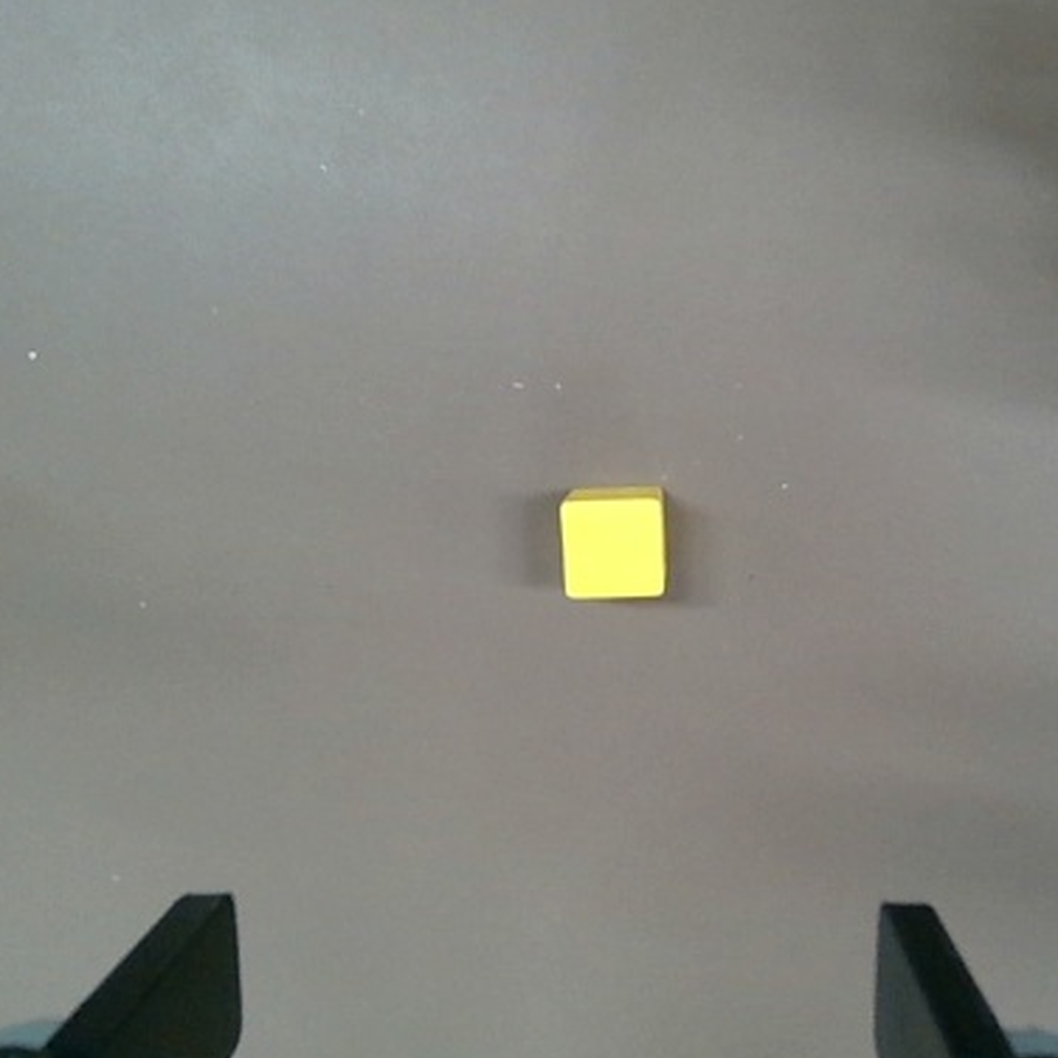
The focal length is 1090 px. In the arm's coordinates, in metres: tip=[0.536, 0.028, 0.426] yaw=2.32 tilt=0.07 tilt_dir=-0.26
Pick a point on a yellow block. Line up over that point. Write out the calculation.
Yellow block: at (612, 527)
Going straight down, the gripper lands at: (653, 537)
Gap right in the picture ≈ -0.021 m
Gap up in the picture ≈ 0.004 m
Picture right, in the arm's axes = (cos(yaw), sin(yaw)) = (cos(2.32), sin(2.32)) = (-0.681, 0.732)
Picture up, in the arm's axes = (-sin(yaw), cos(yaw)) = (-0.732, -0.681)
Move = gap right · picture right + gap up · picture up = -0.021 · (-0.681, 0.732) + 0.004 · (-0.732, -0.681) = (0.011, -0.018) m
New position = tip + move = (0.536, 0.028) + (0.011, -0.018) = (0.547, 0.010) m
Length of the move = √(0.011² + (-0.018)²) = 0.021 m
Lined up before moving (within 0.02 m)? 0.021 ≥ 0.02, so no
